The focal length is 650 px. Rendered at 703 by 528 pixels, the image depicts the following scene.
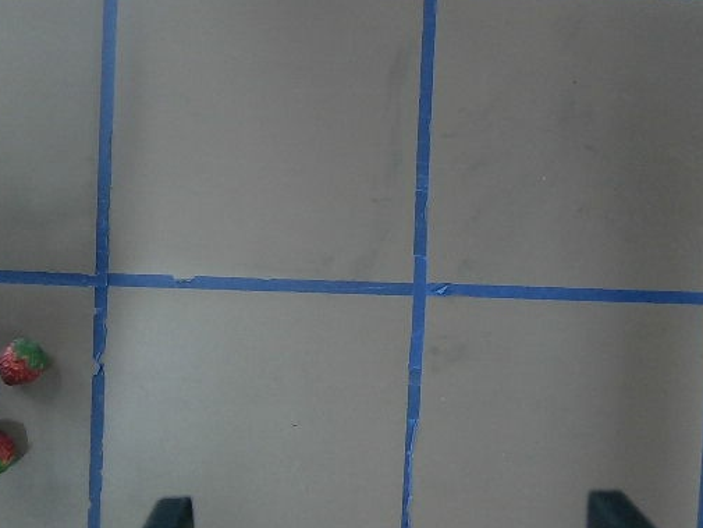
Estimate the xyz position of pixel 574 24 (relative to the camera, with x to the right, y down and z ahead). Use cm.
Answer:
(17.2, -18.5, 50.6)

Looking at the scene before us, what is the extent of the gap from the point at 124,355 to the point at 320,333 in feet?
0.497

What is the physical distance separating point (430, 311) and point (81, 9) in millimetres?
352

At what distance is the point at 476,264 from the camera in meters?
0.504

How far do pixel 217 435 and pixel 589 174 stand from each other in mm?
352

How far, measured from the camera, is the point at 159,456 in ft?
1.616

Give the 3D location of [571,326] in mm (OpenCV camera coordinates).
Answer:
(172, 49, 508)

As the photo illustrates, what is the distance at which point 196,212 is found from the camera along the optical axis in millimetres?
493

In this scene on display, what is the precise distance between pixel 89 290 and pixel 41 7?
217mm

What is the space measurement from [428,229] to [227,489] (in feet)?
0.835

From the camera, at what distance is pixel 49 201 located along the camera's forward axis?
48.7cm

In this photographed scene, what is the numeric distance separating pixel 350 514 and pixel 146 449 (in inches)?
6.52

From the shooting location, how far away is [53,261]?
1.598ft

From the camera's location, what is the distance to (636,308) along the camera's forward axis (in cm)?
51.0

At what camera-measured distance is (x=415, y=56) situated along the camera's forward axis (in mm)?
501

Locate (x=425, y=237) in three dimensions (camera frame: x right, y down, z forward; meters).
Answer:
(0.057, -0.020, 0.502)

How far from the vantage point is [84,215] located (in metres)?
0.488

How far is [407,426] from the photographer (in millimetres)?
502
